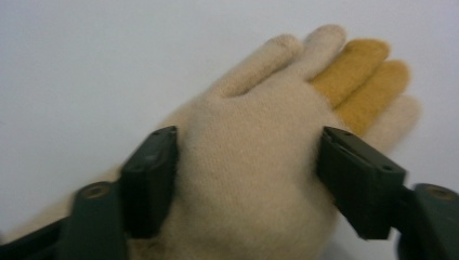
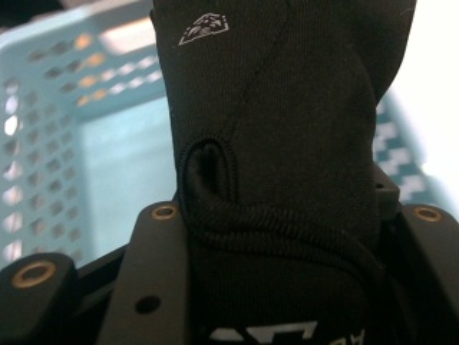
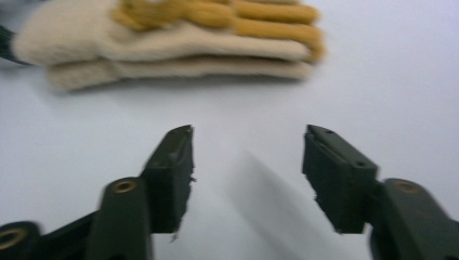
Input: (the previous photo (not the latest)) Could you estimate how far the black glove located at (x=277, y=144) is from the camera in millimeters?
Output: 68mm
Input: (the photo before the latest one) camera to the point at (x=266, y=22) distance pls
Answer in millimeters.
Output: 76mm
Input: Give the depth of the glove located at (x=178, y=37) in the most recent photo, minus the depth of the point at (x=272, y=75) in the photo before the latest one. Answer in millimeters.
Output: 69mm
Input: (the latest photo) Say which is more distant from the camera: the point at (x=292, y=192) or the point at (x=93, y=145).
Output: The point at (x=93, y=145)
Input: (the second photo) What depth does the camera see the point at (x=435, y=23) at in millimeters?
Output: 254mm
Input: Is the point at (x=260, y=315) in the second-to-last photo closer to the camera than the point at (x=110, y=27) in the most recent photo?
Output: Yep
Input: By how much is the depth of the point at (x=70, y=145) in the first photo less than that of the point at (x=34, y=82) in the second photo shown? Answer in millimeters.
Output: 121mm
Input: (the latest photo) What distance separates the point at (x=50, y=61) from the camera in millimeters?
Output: 147mm
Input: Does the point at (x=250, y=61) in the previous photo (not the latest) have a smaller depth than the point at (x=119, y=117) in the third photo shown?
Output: Yep
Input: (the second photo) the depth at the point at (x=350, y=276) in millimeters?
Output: 63mm
